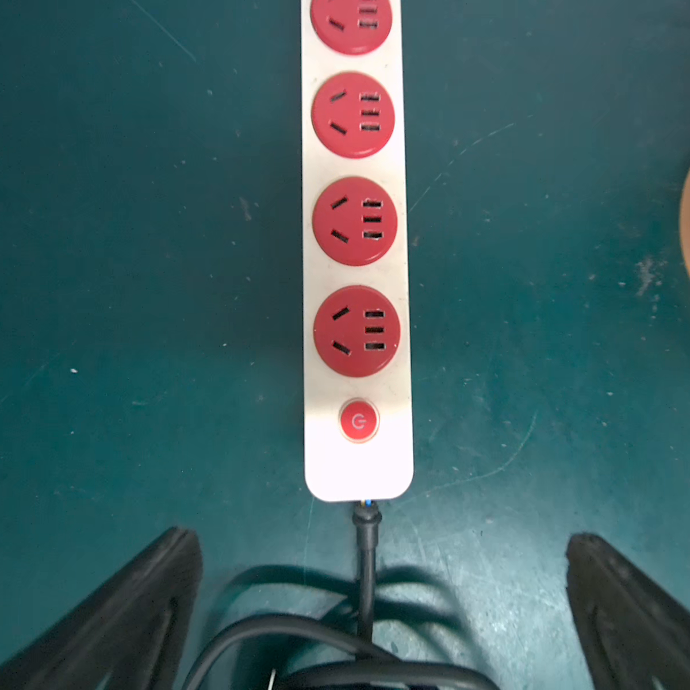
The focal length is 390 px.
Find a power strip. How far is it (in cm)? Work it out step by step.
Location: (352, 82)
Endpoints: (303, 251), (406, 250)
Span in the image = sqrt((406 - 303)^2 + (251 - 250)^2) = 103 px
True span ≈ 4.3 cm
Depth = focal length * true span / span in the image = 390 * 4.3 / 103 = 16.3 cm
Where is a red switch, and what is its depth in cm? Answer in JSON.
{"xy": [360, 415], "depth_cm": 15.9}
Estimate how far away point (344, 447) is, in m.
0.159
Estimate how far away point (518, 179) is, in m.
0.203
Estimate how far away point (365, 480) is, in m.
0.159
